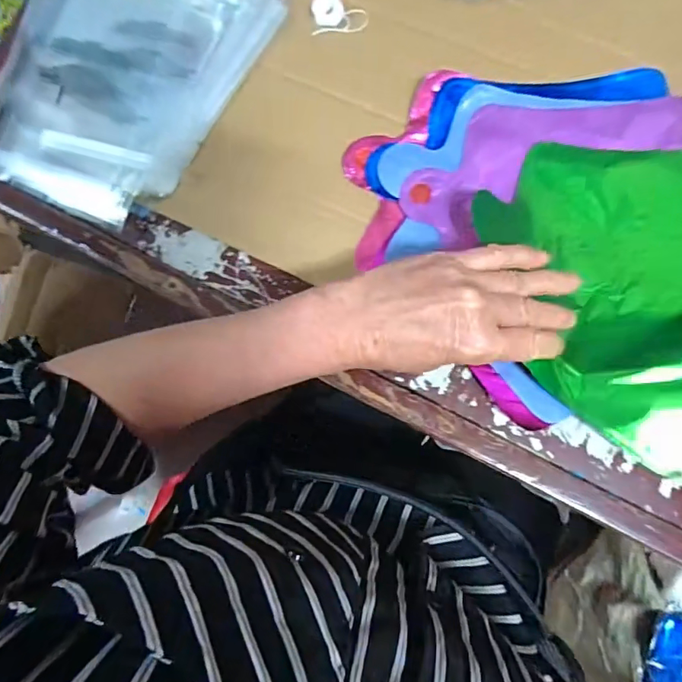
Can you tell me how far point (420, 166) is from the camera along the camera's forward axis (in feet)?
1.222

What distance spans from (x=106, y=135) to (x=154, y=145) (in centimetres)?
4.0

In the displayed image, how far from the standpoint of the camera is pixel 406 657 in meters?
0.213

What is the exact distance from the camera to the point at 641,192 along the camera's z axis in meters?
0.370

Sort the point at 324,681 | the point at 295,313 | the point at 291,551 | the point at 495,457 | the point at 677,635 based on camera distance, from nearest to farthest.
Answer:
1. the point at 324,681
2. the point at 291,551
3. the point at 295,313
4. the point at 495,457
5. the point at 677,635

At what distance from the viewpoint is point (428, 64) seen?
37.8 centimetres

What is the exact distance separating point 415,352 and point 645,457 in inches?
6.82

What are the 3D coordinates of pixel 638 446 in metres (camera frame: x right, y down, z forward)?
(0.191, 0.068, 0.338)

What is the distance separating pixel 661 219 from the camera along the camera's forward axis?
36.8 centimetres

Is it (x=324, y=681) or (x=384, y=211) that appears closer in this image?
(x=324, y=681)

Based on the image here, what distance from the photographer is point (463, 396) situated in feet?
1.197

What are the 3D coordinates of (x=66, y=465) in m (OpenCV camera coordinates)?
(-0.146, 0.066, 0.252)

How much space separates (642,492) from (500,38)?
34.5 cm

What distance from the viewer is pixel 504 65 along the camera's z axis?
38.4 centimetres

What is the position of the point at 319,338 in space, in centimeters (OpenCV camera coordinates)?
(-1.4, -0.2, 30.1)

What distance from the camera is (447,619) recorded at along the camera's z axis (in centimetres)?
25.2

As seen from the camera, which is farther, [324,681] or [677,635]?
[677,635]

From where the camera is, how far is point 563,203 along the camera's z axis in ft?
1.206

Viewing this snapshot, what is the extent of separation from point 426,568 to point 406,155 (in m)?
0.282

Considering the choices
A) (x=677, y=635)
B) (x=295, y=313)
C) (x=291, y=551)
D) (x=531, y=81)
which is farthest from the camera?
(x=677, y=635)

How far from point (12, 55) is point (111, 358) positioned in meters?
0.290

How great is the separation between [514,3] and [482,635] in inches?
17.78

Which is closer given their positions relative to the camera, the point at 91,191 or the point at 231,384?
the point at 231,384
